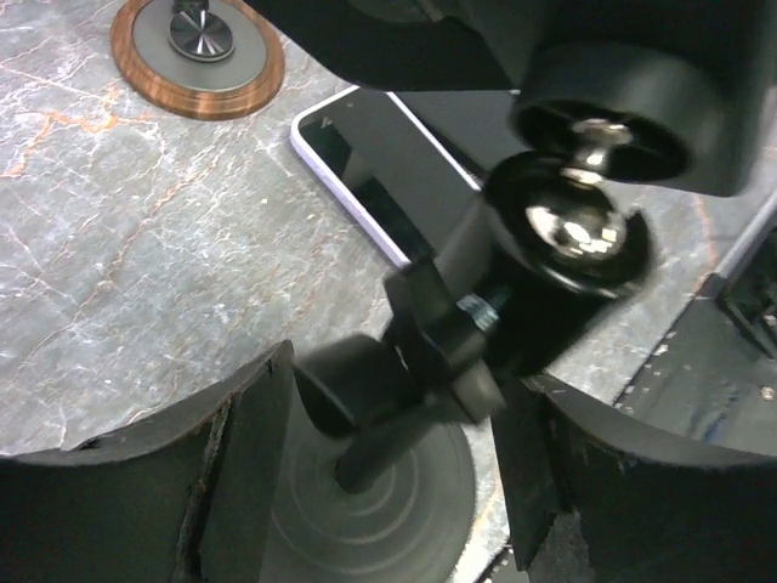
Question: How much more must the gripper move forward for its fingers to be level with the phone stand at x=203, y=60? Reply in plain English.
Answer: The approach-axis offset between the TCP and the phone stand at x=203, y=60 is 0.19 meters.

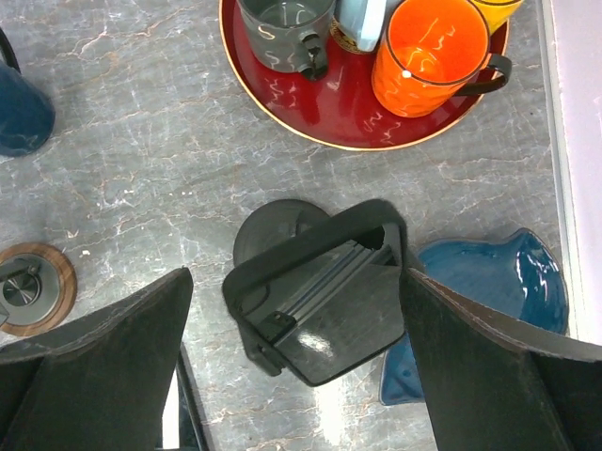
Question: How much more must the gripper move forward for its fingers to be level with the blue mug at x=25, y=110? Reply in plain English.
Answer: The approach-axis offset between the TCP and the blue mug at x=25, y=110 is 0.23 meters.

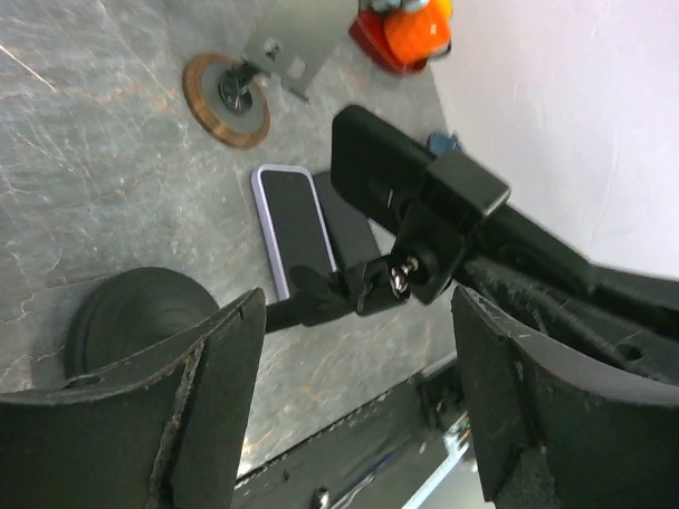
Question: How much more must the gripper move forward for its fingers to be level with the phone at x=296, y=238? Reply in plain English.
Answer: The approach-axis offset between the TCP and the phone at x=296, y=238 is 0.19 meters.

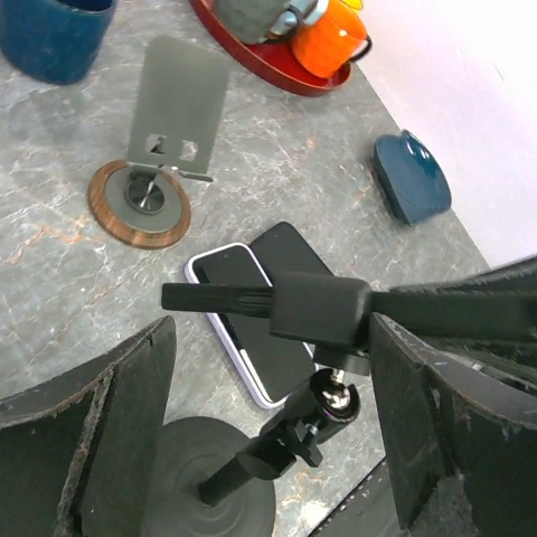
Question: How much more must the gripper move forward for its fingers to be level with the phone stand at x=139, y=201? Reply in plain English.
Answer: The approach-axis offset between the TCP and the phone stand at x=139, y=201 is 0.21 meters.

